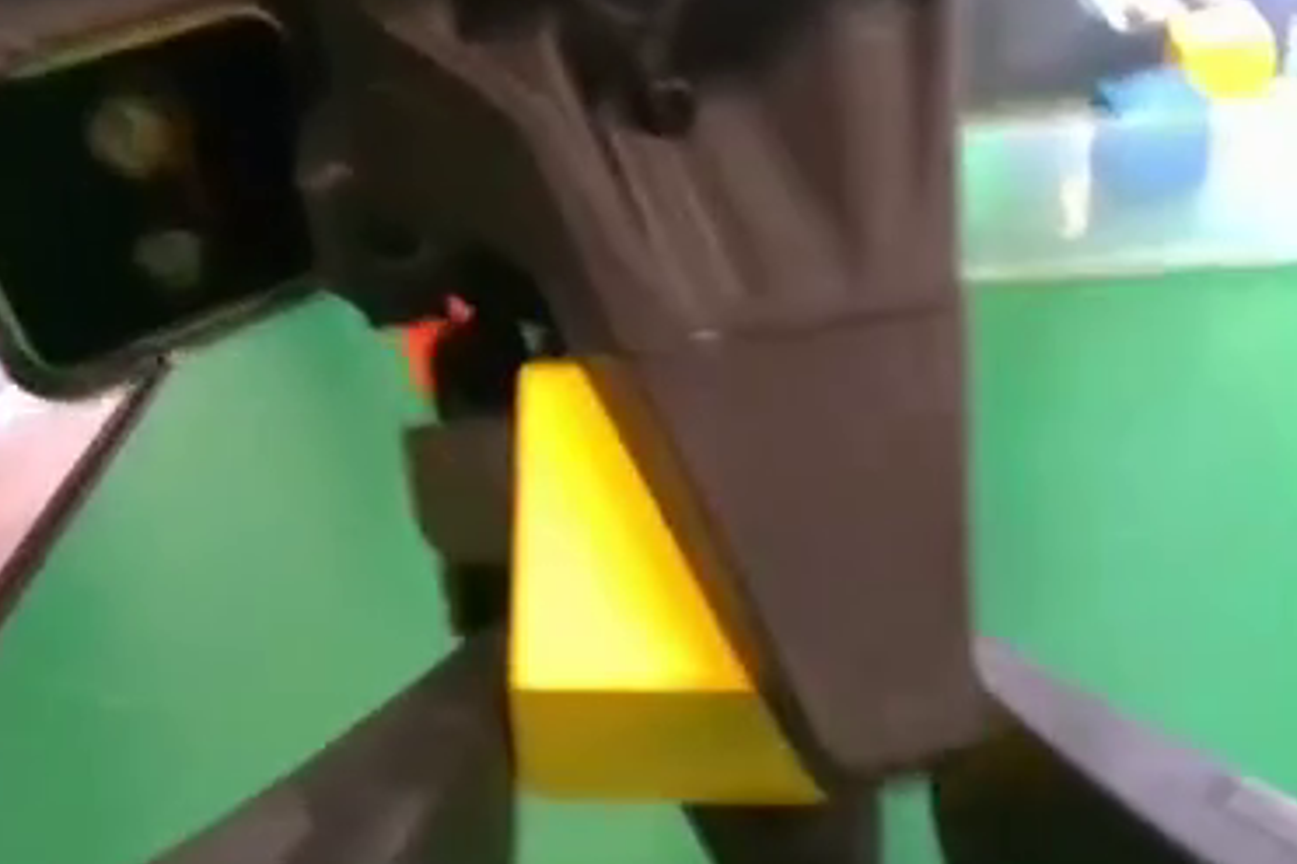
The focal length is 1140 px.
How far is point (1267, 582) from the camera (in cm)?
26.6
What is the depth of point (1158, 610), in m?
0.267
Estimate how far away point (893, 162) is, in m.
0.095
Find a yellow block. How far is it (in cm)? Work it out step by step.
Position in the image: (641, 711)
Endpoints: (511, 672), (691, 571)
Apparent size = √((691 − 511)² + (672 − 571)²) = 206 px
True size ≈ 1.6 cm
Depth = focal length × true size ÷ apparent size = 1140 × 1.6 ÷ 206 = 8.9 cm
